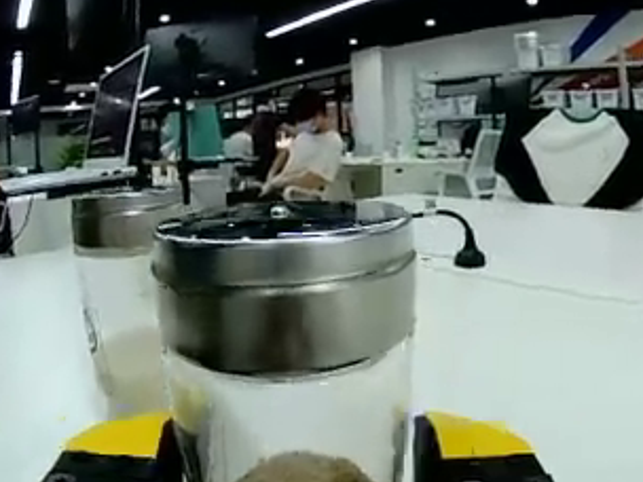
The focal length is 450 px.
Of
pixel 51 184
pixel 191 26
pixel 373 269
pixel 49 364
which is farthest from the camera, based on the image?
pixel 191 26

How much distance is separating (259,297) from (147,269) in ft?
0.40

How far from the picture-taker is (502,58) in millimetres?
4853

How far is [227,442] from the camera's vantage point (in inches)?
3.01

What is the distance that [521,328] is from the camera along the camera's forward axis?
313mm

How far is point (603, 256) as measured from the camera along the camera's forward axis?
1.605 ft

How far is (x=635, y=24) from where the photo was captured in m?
3.63

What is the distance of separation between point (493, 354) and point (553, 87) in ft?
17.08

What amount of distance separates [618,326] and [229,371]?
33.3 cm

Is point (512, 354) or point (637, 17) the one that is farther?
point (637, 17)

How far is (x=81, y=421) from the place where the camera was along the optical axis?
0.668ft

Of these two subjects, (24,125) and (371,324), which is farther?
(24,125)

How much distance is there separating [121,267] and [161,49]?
2180 mm

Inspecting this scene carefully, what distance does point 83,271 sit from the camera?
177mm

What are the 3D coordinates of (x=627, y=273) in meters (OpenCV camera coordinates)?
(0.341, 0.041, 0.414)

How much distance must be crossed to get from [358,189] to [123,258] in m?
3.78

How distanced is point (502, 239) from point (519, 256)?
10.7 centimetres

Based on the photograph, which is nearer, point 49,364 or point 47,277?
point 49,364

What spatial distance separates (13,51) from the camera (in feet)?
13.55

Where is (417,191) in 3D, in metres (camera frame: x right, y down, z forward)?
(0.784, -0.399, 3.570)

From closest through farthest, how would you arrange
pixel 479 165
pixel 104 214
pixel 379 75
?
1. pixel 104 214
2. pixel 479 165
3. pixel 379 75

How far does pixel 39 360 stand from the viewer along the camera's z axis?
0.27 metres

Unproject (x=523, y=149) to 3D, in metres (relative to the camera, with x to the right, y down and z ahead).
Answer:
(0.578, -0.255, 1.164)
